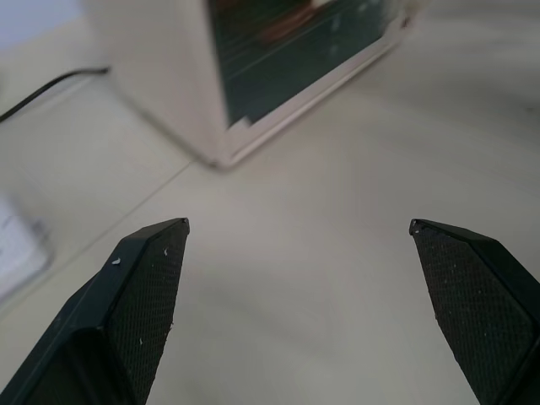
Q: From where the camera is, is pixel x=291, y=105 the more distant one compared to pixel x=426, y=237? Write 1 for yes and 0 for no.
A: 1
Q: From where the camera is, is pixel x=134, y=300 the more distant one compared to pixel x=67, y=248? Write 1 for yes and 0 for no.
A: 0
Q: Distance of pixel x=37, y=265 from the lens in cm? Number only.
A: 26.6
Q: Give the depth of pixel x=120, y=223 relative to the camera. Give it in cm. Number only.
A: 29.4
